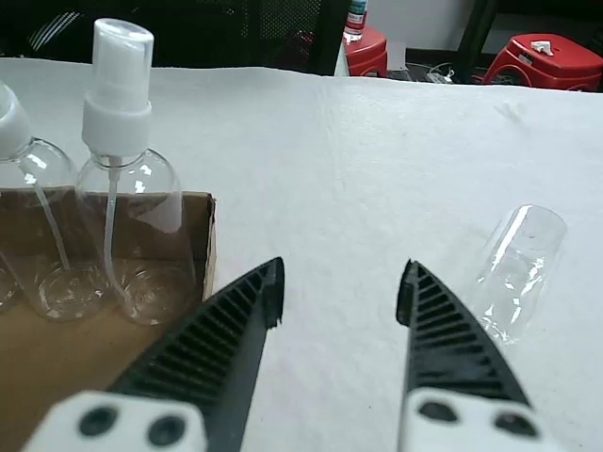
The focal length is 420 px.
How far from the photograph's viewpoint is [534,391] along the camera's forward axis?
0.736ft

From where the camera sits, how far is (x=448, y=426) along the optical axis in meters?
0.07

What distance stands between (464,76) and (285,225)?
128.9cm

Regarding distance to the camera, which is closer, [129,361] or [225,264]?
[129,361]

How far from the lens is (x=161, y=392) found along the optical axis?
0.08 meters

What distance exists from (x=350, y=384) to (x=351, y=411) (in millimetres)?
13

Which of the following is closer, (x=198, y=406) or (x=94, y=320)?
(x=198, y=406)

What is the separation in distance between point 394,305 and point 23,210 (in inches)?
7.55

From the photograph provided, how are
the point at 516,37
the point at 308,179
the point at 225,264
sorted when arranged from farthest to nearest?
the point at 516,37 → the point at 308,179 → the point at 225,264

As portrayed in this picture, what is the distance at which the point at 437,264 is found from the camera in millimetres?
279

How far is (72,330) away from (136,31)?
156 mm

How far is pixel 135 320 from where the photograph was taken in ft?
0.72

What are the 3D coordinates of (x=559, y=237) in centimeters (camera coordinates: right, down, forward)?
(18.1, 0.8, 30.9)

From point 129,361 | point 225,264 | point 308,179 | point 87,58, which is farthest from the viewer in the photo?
point 87,58

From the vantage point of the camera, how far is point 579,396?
0.22 m

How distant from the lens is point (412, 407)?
0.07 m

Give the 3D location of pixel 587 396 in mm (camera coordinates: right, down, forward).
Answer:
(147, 91, 225)

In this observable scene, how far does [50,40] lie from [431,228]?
49.7cm

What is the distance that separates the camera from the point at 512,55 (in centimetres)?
106.2

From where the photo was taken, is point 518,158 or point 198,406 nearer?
point 198,406

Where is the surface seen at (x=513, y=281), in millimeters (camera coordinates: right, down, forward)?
(131, 35, 276)

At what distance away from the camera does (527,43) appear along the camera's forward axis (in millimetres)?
1056
